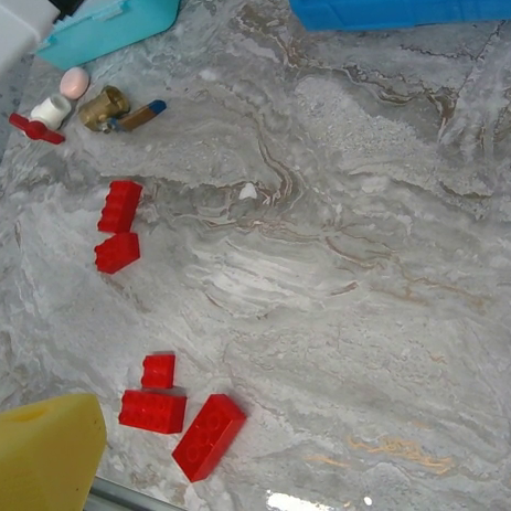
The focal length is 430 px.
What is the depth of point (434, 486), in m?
0.284
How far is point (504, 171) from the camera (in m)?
0.317
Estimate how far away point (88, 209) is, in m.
0.552
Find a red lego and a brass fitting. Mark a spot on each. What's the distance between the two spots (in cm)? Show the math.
Red lego: at (213, 430), depth ~ 35.2 cm
Brass fitting: at (110, 105), depth ~ 54.5 cm
Gap across the image ~ 37.4 cm
Depth gap = 54.5 - 35.2 = 19.3 cm
Total distance = sqrt(gap across the image**2 + depth gap**2) = sqrt(37.4**2 + 19.3**2) = 42.1 cm
